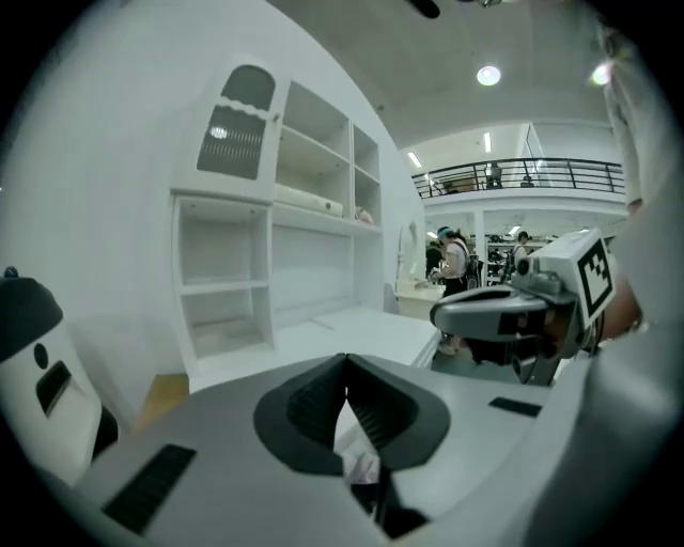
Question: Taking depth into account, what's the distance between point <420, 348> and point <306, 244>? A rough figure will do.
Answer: 721 mm.

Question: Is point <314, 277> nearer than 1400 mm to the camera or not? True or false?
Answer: True.

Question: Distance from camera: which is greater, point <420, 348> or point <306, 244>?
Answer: Point <306, 244>.

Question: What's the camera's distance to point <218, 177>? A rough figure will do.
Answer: 327 mm.

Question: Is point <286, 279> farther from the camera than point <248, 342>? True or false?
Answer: True.

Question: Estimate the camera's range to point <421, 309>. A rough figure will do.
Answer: 1339 mm.

